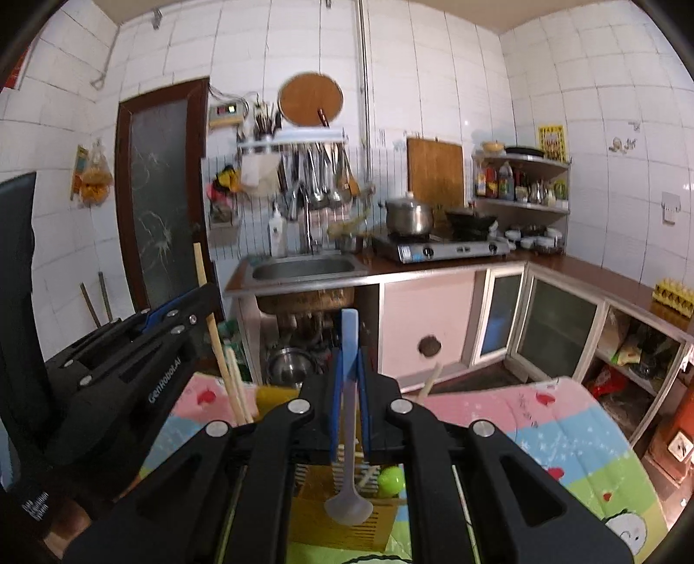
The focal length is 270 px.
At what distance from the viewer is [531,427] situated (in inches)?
11.16

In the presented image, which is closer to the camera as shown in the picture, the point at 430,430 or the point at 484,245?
the point at 430,430

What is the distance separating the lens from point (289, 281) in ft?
3.218

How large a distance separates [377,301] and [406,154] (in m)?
0.978

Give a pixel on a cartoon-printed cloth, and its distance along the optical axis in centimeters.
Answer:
(542, 425), 27.9 centimeters

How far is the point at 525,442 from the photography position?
0.263 meters

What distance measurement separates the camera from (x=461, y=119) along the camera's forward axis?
4.898ft

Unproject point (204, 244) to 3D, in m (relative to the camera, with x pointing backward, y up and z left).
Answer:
(-1.354, 0.231, 0.813)

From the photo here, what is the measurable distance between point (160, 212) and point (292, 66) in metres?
1.142

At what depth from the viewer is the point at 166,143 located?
111.6 centimetres

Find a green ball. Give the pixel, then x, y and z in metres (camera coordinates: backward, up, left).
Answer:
[391, 480], at (-0.126, -0.116, -0.026)

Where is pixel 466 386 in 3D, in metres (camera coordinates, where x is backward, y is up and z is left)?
(-1.358, -0.589, -0.686)

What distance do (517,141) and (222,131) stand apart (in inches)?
84.83

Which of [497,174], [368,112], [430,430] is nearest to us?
[430,430]

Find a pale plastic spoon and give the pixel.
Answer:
[348, 490]

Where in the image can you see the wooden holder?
(312, 526)

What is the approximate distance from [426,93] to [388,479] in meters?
1.927

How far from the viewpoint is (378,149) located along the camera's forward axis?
142.8cm

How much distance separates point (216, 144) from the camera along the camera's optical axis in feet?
3.923

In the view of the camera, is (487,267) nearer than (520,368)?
Yes

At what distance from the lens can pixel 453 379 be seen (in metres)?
1.425
